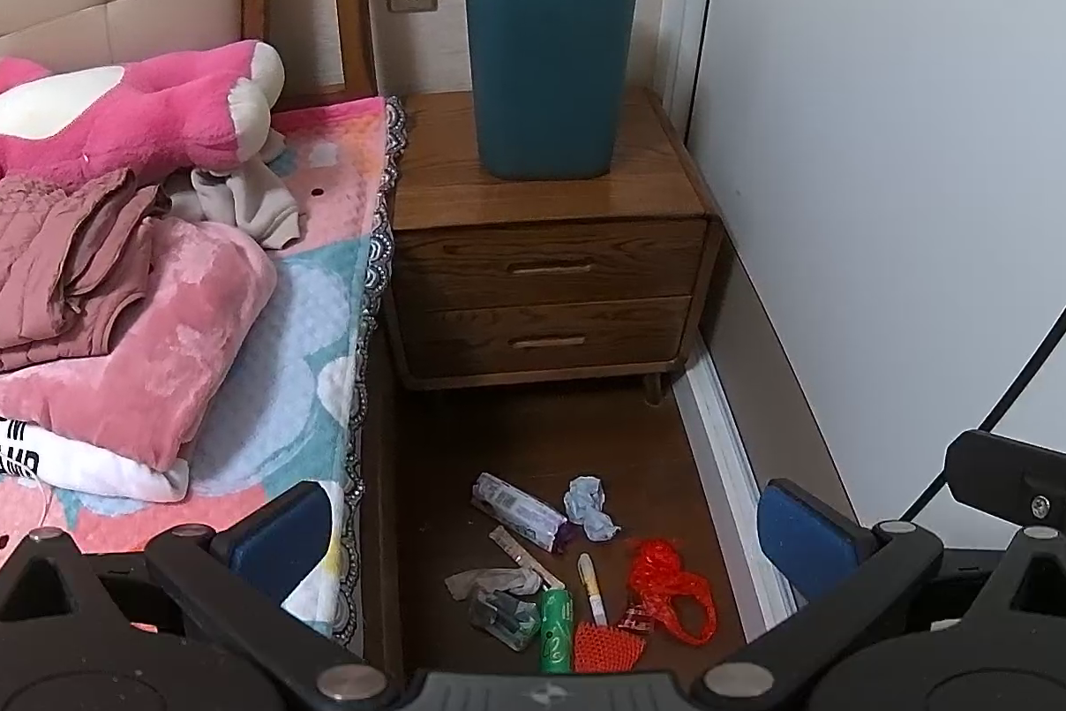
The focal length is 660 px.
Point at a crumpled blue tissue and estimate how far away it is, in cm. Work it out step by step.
Location: (589, 507)
Opposite edges: (575, 478), (601, 542)
Size in the image = √((601 - 575)² + (542 - 478)²) = 69 px
Physical size ≈ 11.2 cm
Depth = focal length · physical size / size in the image = 660 · 11.2 / 69 = 107.1 cm
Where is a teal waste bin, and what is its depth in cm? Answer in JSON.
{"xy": [550, 64], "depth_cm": 76.7}
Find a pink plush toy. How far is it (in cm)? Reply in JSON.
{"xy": [86, 121], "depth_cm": 62.5}
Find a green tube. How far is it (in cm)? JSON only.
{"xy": [556, 629], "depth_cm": 90.4}
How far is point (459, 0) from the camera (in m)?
0.979
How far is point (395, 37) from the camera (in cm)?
100.2
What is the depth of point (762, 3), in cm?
78.9
